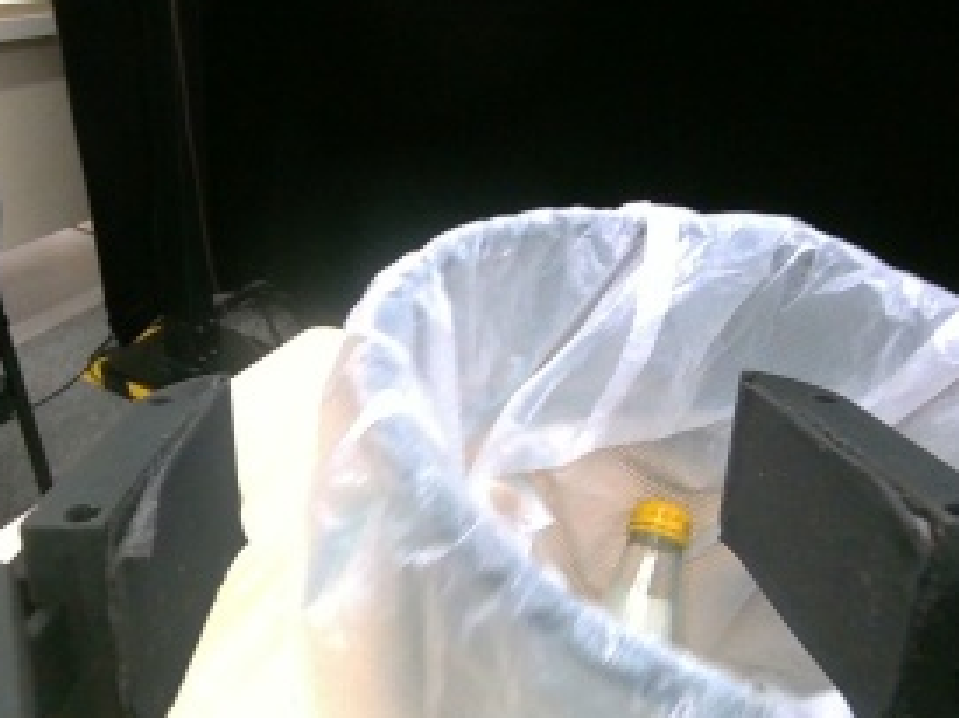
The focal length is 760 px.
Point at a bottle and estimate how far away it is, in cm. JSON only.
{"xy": [642, 593], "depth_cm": 35.0}
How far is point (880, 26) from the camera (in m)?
1.043
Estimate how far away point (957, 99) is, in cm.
103.5
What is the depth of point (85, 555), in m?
0.066
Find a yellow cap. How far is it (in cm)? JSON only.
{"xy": [659, 516], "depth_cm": 35.6}
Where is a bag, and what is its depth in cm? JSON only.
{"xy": [554, 337], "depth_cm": 30.5}
